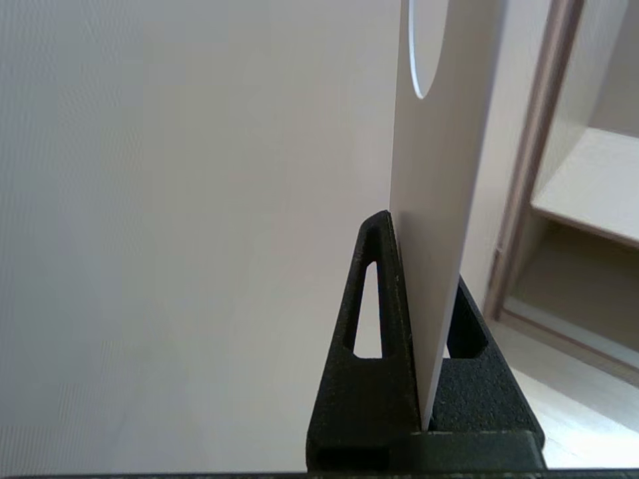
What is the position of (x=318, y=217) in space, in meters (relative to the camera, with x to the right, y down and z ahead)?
(0.000, -0.017, 0.318)

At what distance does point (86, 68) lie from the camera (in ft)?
0.55

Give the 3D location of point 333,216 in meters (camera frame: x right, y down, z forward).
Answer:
(0.012, -0.018, 0.333)

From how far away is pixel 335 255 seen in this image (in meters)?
0.36

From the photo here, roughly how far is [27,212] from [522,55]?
65.6 centimetres

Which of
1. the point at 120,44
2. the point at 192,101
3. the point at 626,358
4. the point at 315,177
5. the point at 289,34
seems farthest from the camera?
the point at 626,358

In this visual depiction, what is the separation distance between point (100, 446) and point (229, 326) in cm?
9.1

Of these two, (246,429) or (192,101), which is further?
(246,429)

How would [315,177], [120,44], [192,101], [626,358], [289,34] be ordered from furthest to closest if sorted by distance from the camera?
[626,358]
[315,177]
[289,34]
[192,101]
[120,44]

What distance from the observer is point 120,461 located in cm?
24.5

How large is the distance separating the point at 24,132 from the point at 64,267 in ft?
0.18

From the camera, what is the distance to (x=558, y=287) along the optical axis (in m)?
1.16

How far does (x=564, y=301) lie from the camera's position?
1.13 metres

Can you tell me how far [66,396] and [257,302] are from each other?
118mm

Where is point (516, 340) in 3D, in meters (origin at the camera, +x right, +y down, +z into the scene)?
(0.511, 0.260, 1.075)

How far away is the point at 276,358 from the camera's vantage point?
336 mm

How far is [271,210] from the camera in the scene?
27.6cm

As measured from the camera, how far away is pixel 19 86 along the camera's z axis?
153 millimetres

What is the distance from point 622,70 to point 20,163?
1.19 meters

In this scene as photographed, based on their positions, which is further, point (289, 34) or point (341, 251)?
point (341, 251)

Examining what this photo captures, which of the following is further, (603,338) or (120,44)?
(603,338)

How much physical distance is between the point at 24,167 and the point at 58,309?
0.06 meters

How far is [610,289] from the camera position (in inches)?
44.49
